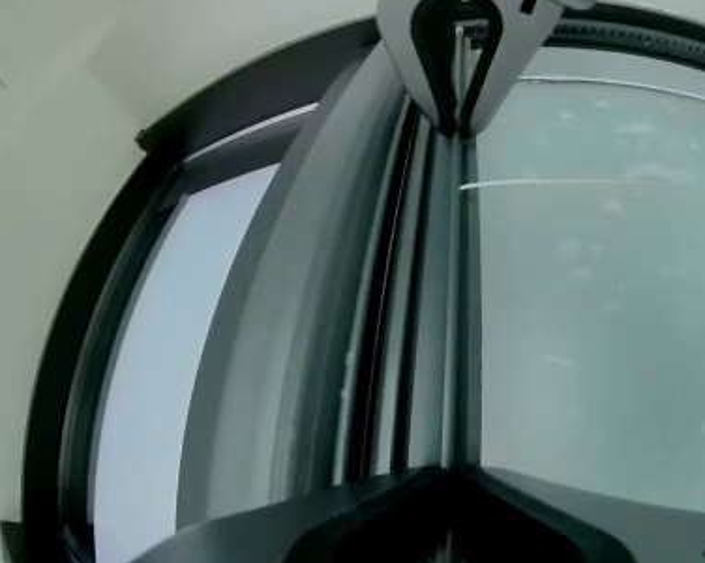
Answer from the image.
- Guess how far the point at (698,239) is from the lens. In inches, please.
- Its depth is about 5.1in.
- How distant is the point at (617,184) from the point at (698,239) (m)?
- It's about 0.092m.
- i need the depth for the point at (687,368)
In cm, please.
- That's 9.5cm.
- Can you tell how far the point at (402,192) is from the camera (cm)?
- The point at (402,192) sits about 16.4cm away.
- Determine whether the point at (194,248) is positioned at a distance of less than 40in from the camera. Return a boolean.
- true
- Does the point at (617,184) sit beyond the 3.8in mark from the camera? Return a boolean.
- true
